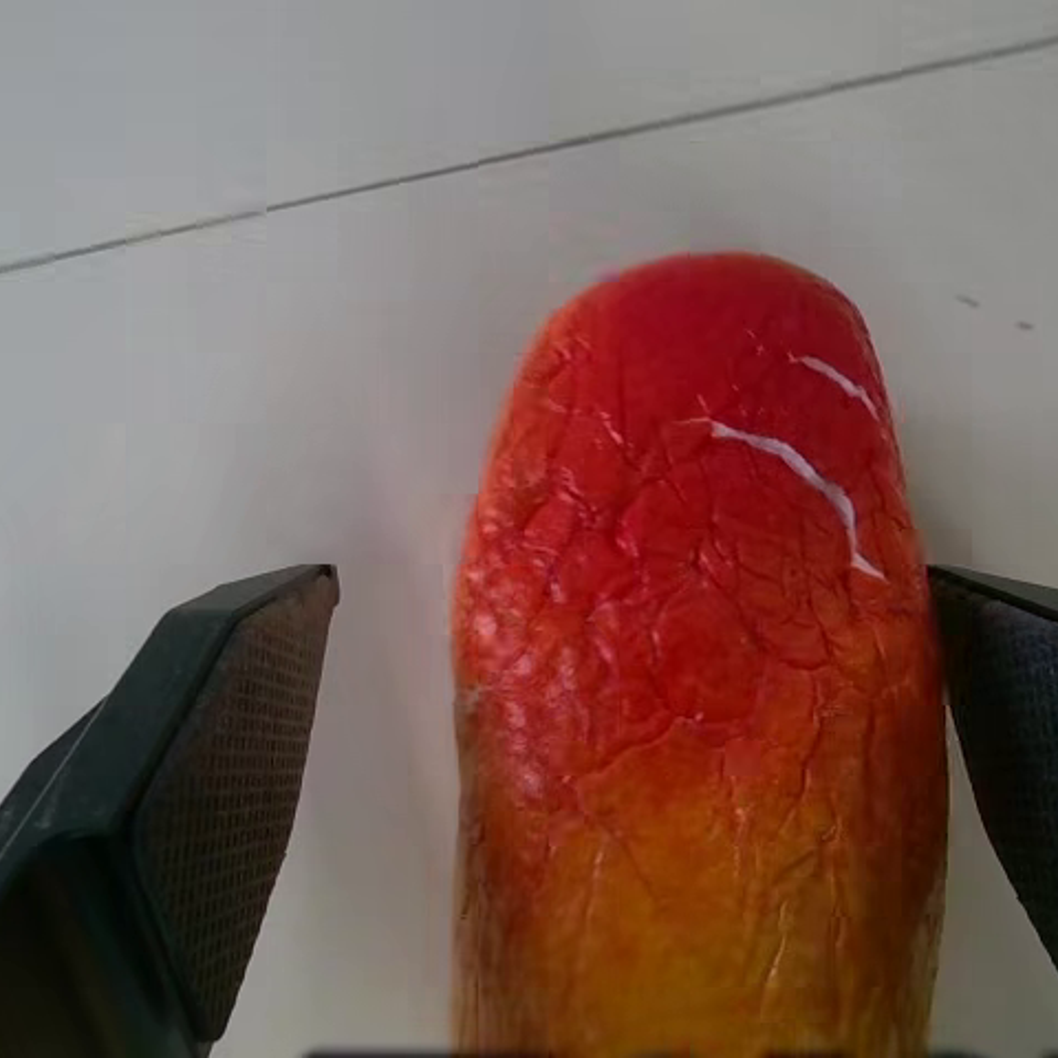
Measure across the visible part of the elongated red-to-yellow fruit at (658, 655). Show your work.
Real span ≈ 4.4 cm
Opposite edges: (452, 654), (937, 657)
Span in the image = √((937 - 452)² + (657 - 654)²) = 485 px
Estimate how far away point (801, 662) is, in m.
0.072
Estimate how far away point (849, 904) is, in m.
0.066
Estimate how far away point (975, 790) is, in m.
0.088
